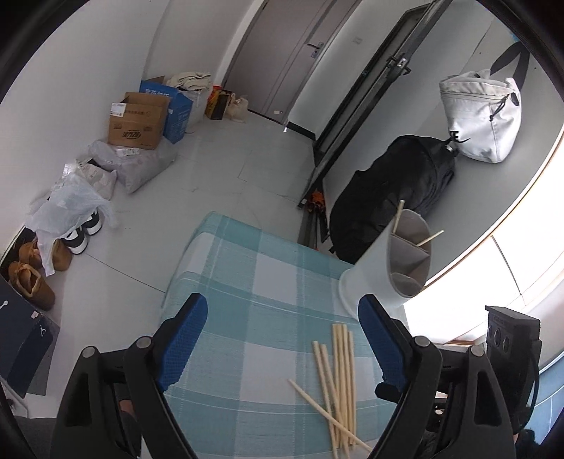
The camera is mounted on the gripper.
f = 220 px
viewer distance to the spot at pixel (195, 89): 99.5 centimeters.
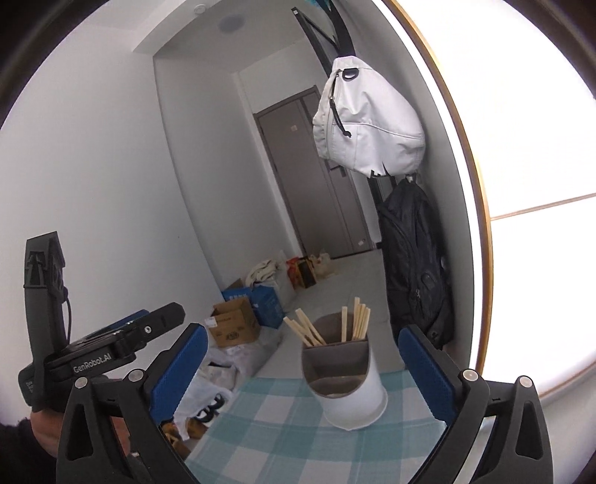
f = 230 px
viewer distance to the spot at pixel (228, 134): 200.7 centimeters.
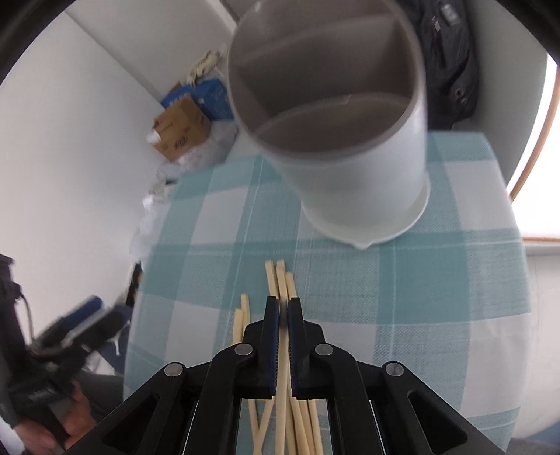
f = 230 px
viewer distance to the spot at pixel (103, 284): 78.6 centimeters.
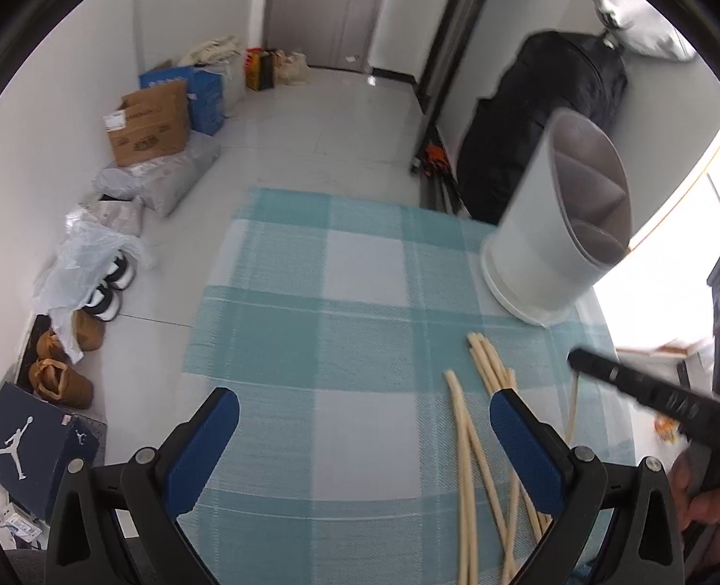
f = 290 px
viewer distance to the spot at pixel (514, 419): 8.1 centimeters.
